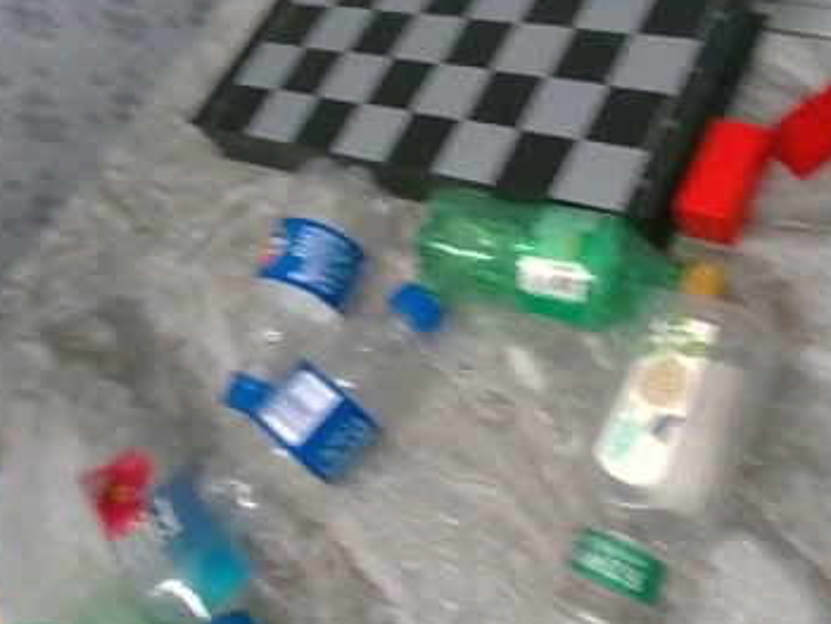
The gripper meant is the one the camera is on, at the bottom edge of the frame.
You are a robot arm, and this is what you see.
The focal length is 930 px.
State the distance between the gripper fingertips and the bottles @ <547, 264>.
37.4 cm.
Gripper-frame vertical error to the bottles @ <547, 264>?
Down by 12.8 cm.
